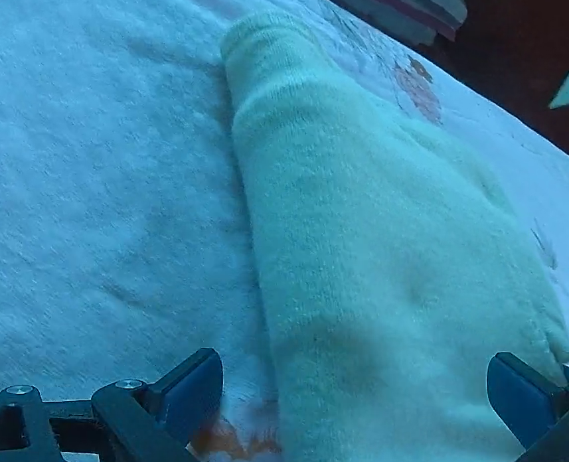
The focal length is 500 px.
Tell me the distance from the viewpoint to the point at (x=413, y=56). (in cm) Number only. 45.1
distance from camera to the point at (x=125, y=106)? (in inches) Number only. 7.1
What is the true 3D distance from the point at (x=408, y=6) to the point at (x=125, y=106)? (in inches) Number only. 49.7
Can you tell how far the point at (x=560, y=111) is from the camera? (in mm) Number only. 1196
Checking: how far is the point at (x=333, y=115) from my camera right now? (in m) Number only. 0.182
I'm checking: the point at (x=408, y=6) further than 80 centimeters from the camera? yes
